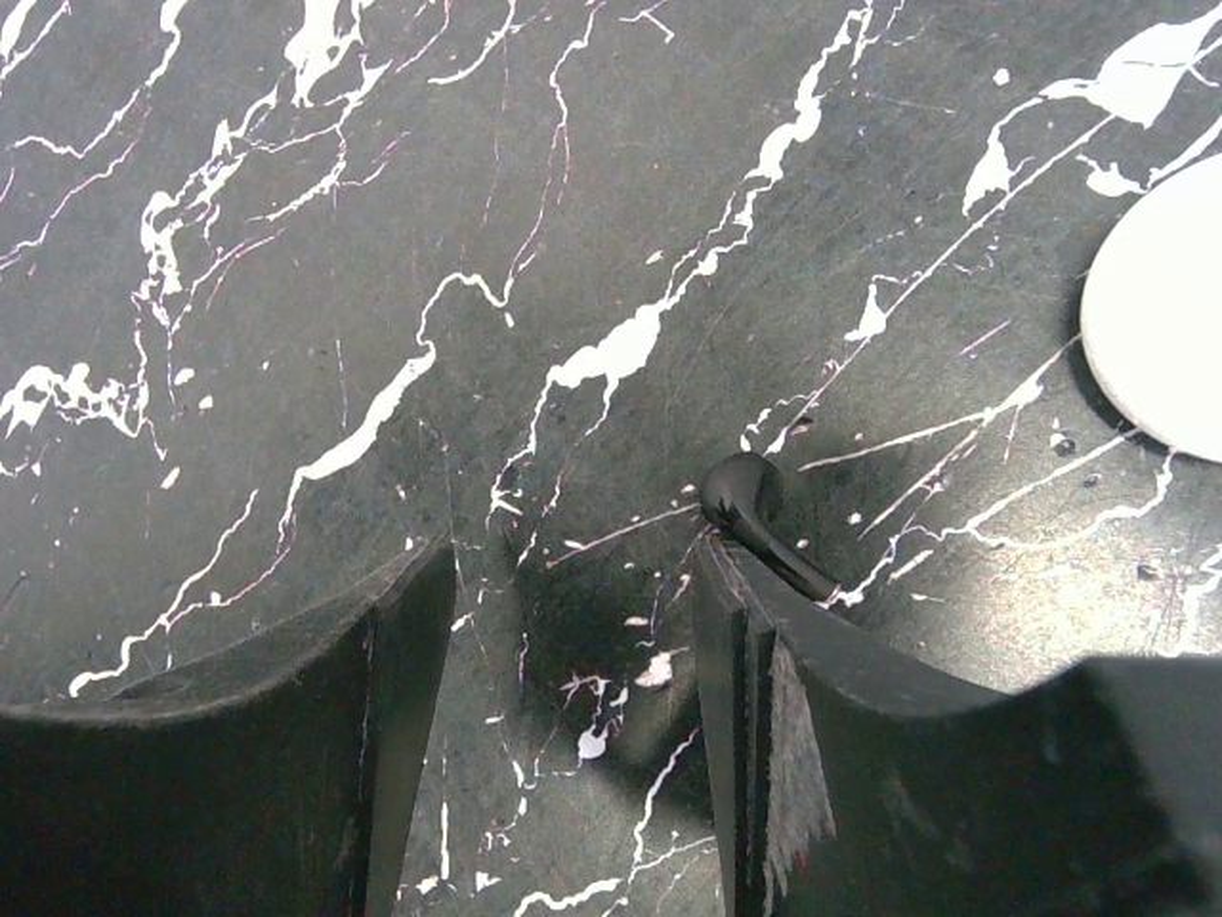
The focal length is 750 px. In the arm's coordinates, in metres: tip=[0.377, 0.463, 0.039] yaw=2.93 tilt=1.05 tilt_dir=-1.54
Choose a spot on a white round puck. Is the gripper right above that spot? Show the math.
White round puck: at (1152, 297)
Going straight down, the gripper lands at: (599, 550)
Gap right in the image ≈ 0.101 m
Gap up in the image ≈ 0.040 m
Image right, in the arm's axes = (cos(yaw), sin(yaw)) = (cos(2.93), sin(2.93)) = (-0.978, 0.210)
Image up, in the arm's axes = (-sin(yaw), cos(yaw)) = (-0.210, -0.978)
Move = gap right × image right + gap up × image up = 0.101 × (-0.978, 0.210) + 0.040 × (-0.210, -0.978) = (-0.107, -0.018) m
Target = tip + move = (0.377, 0.463) + (-0.107, -0.018) = (0.270, 0.445) m
Distance to move = √((-0.107)² + (-0.018)²) = 0.109 m
Lined up (within 0.02 m)? 0.109 ≥ 0.02, so no
